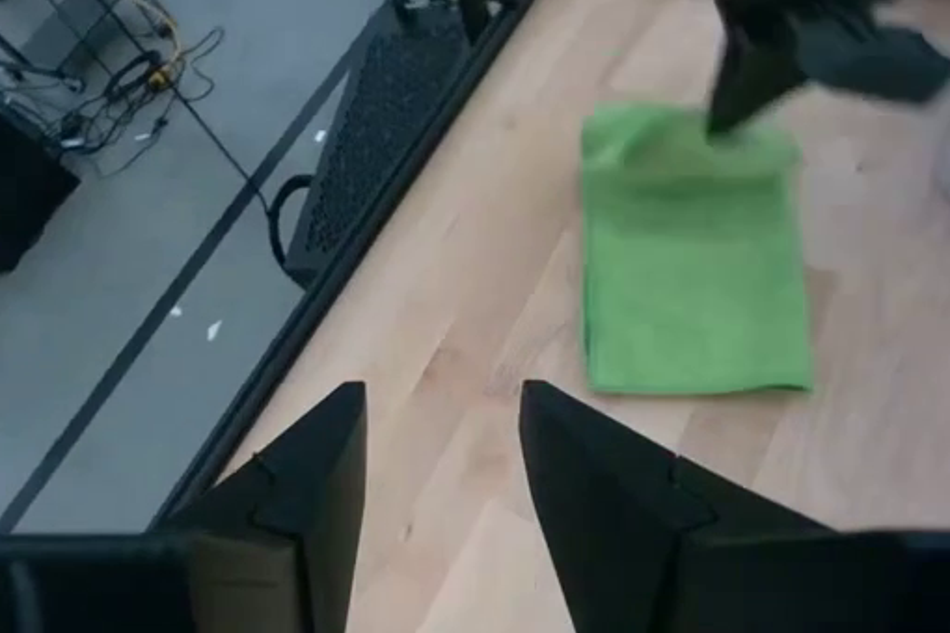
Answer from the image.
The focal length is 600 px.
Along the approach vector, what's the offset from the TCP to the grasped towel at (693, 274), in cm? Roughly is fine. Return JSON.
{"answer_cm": 33}
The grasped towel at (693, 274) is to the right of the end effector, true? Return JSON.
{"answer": true}
